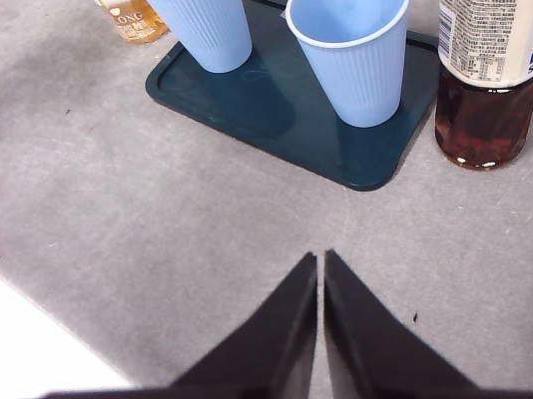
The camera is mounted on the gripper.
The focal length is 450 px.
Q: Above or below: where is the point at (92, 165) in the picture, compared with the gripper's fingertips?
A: above
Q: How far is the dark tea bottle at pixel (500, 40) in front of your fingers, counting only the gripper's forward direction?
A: 12.9 cm
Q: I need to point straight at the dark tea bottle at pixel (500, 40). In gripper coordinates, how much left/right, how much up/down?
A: right by 9.1 cm, up by 4.5 cm
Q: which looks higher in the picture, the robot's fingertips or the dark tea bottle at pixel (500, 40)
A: the dark tea bottle at pixel (500, 40)
